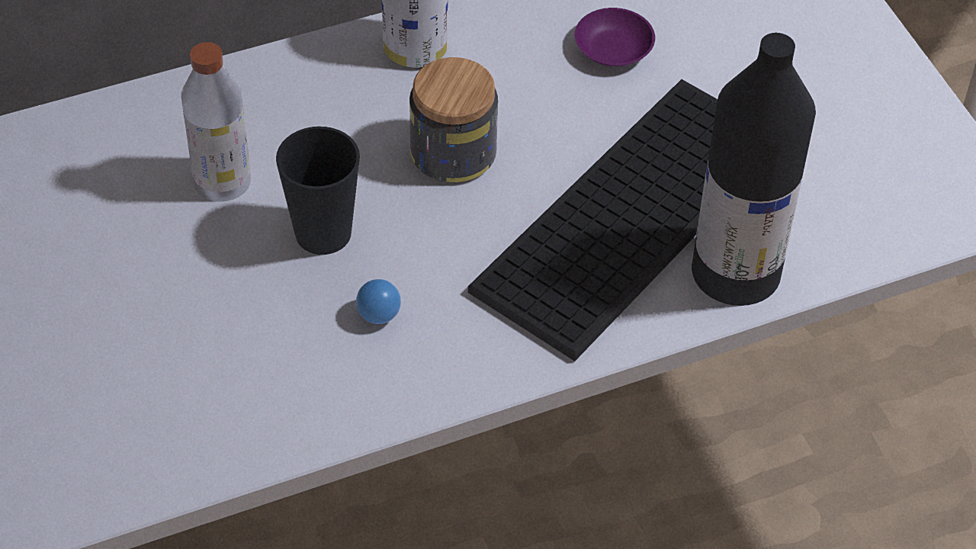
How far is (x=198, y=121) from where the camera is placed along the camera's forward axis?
1934 millimetres

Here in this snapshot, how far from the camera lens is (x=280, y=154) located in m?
1.919

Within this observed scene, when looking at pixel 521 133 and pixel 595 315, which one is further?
pixel 521 133

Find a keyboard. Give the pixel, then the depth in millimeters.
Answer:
(608,229), 1993 millimeters

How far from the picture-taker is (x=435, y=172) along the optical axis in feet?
6.667

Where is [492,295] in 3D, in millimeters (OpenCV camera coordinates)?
(5, 20, 1938)

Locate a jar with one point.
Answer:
(453, 120)

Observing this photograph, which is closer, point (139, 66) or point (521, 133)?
point (521, 133)

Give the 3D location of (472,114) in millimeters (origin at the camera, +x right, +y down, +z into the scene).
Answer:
(-15, -156, 1971)

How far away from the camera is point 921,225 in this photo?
202.1cm

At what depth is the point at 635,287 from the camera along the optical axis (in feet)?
6.389

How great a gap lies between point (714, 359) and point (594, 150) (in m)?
0.677

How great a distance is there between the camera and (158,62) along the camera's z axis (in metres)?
2.346

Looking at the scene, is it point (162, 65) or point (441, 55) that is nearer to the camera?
point (441, 55)

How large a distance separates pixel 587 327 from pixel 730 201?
0.610 ft

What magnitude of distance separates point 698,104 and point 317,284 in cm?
44.7

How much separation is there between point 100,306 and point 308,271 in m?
0.202

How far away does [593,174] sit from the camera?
2.032 meters

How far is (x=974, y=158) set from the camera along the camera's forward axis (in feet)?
6.819
